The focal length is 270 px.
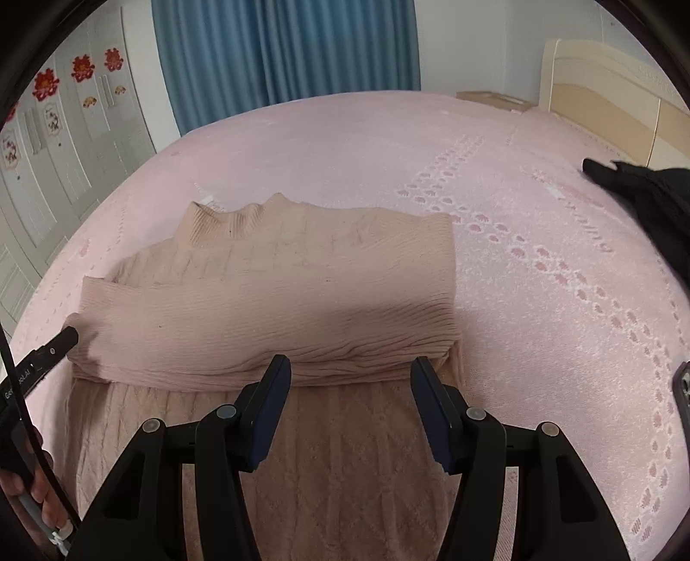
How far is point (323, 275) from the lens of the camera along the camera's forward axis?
0.194 meters

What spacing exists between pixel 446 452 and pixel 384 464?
5.7 centimetres

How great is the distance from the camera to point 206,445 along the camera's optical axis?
5.7 centimetres

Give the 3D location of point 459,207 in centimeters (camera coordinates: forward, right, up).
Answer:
(26.1, 11.9, 9.4)

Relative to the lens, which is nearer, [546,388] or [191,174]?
[546,388]

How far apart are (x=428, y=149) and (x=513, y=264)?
0.286 m

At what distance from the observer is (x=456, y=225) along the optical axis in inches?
9.45

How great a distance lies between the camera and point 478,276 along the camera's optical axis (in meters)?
0.193

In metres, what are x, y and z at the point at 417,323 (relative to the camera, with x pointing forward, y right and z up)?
(0.152, 0.039, -0.017)

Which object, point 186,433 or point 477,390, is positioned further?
point 477,390

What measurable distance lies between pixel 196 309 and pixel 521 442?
0.712 ft

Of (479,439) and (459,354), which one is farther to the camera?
(459,354)

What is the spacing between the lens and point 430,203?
0.878 feet

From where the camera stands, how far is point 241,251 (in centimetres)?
22.7

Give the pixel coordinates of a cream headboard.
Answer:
(604, 86)

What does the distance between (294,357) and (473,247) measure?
0.573 ft

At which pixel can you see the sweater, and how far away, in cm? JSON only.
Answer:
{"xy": [280, 280], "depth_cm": 19.6}

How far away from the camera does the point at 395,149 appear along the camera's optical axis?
15.28 inches

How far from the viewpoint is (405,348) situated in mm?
143

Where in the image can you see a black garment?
[647, 193]
